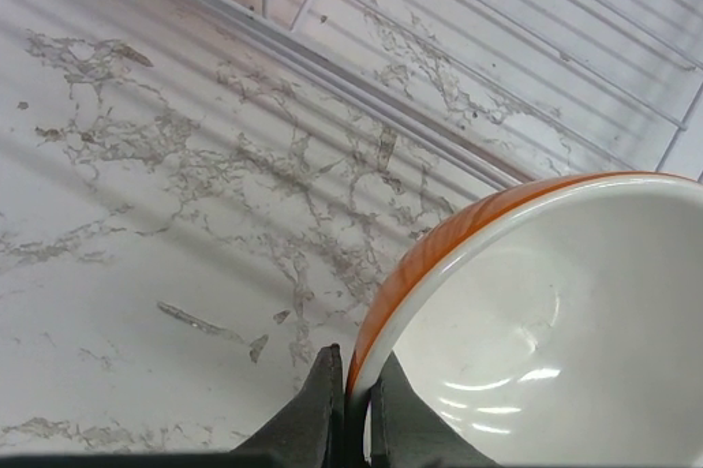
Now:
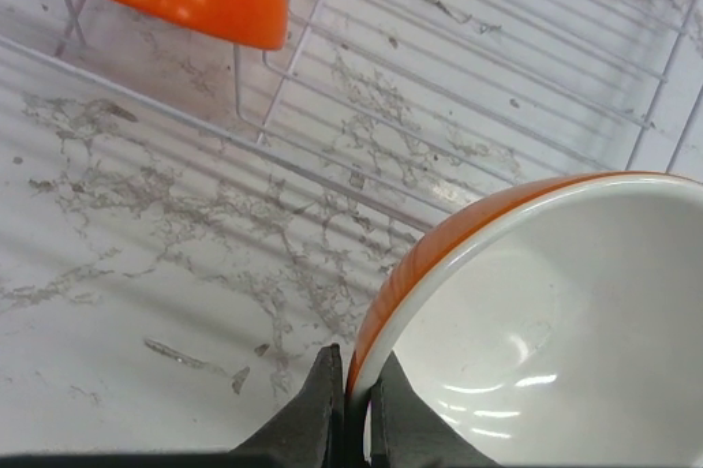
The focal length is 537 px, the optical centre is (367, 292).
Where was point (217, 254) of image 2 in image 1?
[236, 213]
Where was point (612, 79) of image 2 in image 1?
[674, 32]
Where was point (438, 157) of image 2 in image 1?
[478, 114]
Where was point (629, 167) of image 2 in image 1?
[686, 131]
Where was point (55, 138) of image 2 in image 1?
[63, 82]
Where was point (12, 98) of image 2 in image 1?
[16, 36]
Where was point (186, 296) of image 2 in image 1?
[202, 258]
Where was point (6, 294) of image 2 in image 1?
[12, 249]
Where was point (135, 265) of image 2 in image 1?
[149, 223]
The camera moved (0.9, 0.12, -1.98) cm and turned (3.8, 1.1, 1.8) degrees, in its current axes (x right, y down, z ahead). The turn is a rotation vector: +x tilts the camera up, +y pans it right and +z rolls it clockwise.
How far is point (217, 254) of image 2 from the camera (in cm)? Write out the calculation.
In image 1: (236, 213)
Lens distortion: small
Without the rotation = (236, 213) rotated by (-3.8, -1.1, -1.8) degrees = (224, 253)
Disparity in x = 224 - 217 = 7 px, too small to triangulate
Estimated depth ≈ 30.0 cm
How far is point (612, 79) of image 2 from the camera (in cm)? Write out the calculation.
In image 1: (674, 32)
Lens distortion: small
Without the rotation = (674, 32) rotated by (-3.8, -1.1, -1.8) degrees = (644, 68)
Disparity in x = 644 - 612 = 32 px
Pixels from centre = 644 - 367 = 277 px
Depth = (focal length × move right - pixels from centre × move ahead) / disparity = (537 × 0.9 - 277 × (-1.98)) / 32 = (483.3 - (-548.46)) / 32 = 1031.76 / 32 = 32.2 cm
